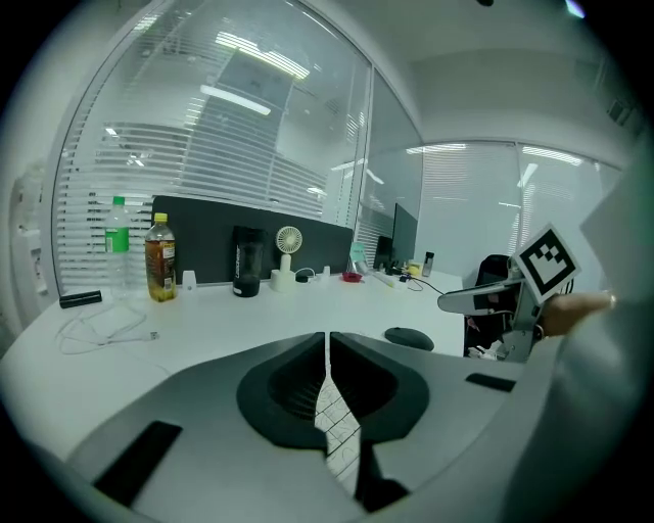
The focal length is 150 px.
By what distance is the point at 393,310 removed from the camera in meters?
0.462

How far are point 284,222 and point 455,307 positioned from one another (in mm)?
518

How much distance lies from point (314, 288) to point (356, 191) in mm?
604

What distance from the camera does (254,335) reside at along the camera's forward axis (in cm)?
25.7

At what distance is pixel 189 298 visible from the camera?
309mm

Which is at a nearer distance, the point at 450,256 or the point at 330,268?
the point at 330,268

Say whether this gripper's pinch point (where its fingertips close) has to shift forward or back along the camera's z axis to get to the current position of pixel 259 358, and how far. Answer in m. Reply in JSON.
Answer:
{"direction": "back", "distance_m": 0.044}

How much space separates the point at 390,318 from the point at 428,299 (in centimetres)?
32.1

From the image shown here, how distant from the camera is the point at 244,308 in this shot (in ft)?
1.114

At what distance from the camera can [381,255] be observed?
1061mm

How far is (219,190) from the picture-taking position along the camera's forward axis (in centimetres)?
41.4

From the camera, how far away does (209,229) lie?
0.365 metres

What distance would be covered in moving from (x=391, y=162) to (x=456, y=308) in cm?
127.0

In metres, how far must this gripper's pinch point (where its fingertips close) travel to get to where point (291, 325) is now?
0.238

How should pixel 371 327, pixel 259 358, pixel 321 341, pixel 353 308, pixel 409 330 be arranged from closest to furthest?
pixel 259 358 → pixel 321 341 → pixel 409 330 → pixel 371 327 → pixel 353 308

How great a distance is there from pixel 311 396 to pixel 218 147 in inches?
24.99

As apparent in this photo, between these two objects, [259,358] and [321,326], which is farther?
[321,326]

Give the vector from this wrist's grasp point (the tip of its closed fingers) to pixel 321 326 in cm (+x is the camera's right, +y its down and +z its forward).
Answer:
(-1.6, 10.0, 22.2)

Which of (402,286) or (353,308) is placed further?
(402,286)

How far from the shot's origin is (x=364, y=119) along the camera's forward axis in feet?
2.519

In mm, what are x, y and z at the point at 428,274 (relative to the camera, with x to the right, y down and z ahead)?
(825, 126, 1089)

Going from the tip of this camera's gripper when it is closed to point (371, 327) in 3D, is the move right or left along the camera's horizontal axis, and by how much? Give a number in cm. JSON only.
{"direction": "right", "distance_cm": 10.6}

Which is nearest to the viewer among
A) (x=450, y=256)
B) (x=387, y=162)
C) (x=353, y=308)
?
(x=353, y=308)

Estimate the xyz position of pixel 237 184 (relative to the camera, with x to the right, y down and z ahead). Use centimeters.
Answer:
(-29.3, -25.0, 45.0)

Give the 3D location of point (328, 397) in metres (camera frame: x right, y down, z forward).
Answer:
(0.005, 0.176, 0.155)

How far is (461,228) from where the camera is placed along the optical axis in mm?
1402

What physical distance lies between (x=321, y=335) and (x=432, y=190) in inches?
86.63
